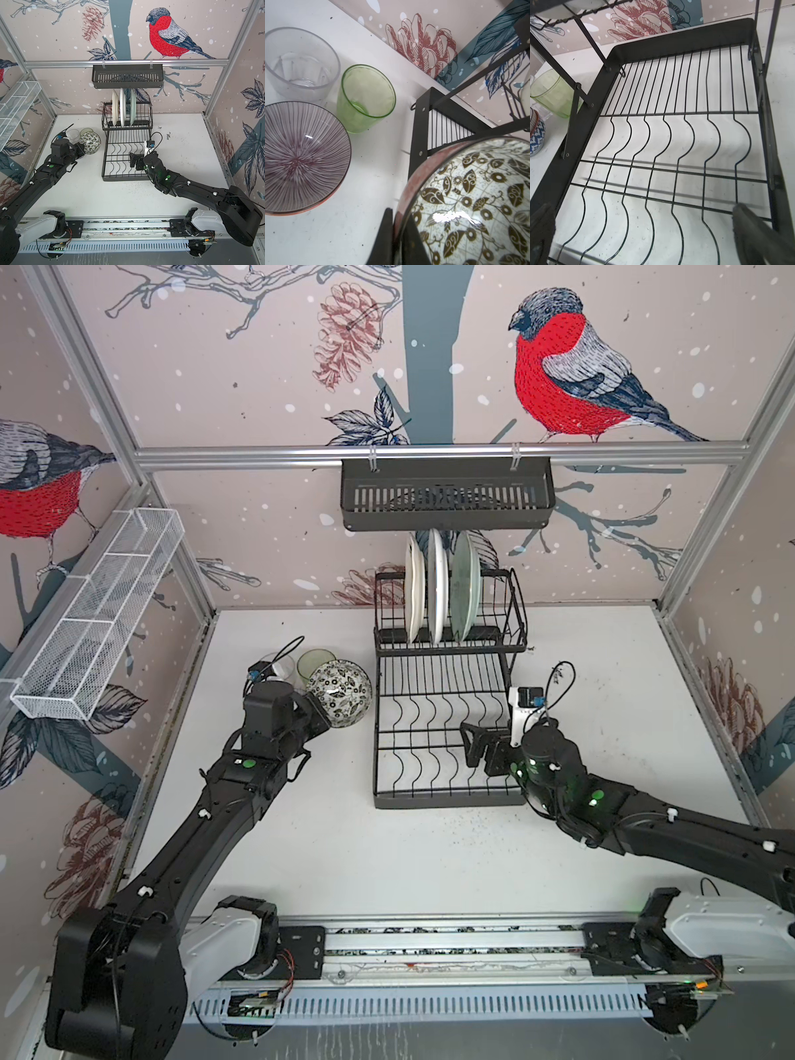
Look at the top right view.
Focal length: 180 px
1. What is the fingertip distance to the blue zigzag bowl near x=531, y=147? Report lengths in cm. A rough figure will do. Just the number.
35
